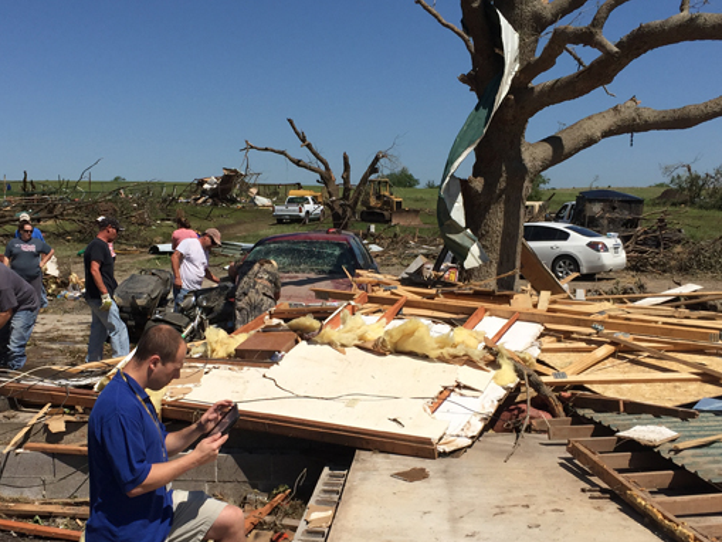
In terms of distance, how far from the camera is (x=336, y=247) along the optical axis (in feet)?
34.6

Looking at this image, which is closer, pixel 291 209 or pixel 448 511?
pixel 448 511

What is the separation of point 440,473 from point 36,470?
364 centimetres

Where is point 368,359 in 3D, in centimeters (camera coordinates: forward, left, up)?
(638, -6, -81)

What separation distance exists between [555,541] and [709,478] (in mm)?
1103

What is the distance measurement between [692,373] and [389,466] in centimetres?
302

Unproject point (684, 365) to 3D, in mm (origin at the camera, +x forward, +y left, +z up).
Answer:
(6336, -2836, -838)

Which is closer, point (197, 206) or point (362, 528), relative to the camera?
point (362, 528)

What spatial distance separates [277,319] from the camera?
25.8 feet

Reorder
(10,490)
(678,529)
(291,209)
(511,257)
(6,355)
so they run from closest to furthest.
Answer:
(678,529)
(10,490)
(6,355)
(511,257)
(291,209)

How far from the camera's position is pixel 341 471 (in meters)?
5.00

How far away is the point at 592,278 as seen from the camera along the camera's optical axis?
21473 millimetres

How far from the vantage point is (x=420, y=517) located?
400 centimetres

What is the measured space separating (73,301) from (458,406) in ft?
42.9

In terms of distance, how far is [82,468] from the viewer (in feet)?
19.7

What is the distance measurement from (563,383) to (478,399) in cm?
89

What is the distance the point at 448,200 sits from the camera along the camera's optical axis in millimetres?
9601

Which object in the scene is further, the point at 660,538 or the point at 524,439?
the point at 524,439

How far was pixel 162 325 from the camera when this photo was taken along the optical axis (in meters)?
3.04

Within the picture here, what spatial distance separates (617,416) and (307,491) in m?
2.54

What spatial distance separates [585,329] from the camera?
7.29 meters

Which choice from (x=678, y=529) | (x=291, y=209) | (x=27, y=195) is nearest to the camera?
(x=678, y=529)

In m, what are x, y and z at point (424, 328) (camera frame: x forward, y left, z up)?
(6.38, -0.57, -0.52)
